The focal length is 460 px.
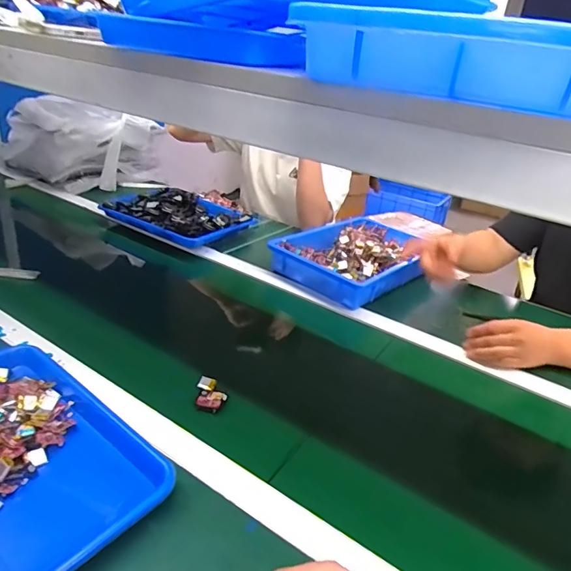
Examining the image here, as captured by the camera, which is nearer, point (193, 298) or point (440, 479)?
point (440, 479)

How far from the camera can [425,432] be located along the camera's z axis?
1.230m

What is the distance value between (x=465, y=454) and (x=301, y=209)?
0.753 metres

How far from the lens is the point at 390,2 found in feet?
1.249

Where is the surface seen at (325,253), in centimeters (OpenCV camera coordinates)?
(8.9, -7.0, 102.3)

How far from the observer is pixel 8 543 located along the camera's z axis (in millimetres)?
443

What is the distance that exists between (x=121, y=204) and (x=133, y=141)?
0.260 meters

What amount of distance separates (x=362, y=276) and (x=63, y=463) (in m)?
0.608

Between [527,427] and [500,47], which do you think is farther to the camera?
[527,427]

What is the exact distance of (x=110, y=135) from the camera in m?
1.239

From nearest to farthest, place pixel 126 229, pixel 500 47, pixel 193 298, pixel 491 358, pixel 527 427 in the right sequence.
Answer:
pixel 500 47 → pixel 491 358 → pixel 527 427 → pixel 126 229 → pixel 193 298

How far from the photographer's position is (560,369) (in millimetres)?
750

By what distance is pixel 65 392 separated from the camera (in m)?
0.589

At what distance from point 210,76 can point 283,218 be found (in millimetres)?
937

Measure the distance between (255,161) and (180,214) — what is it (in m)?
0.313

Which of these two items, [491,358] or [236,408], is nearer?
[236,408]

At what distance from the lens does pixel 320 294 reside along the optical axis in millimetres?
918

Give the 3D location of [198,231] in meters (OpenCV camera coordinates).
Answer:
(-0.193, -0.119, 1.021)

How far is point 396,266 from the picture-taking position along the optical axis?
912 millimetres

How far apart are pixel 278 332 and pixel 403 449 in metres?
0.467

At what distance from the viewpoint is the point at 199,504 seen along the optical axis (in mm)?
478

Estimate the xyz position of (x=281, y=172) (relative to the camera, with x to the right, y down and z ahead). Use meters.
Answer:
(-0.011, -0.307, 1.251)

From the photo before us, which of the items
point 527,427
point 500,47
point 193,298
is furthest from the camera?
point 193,298
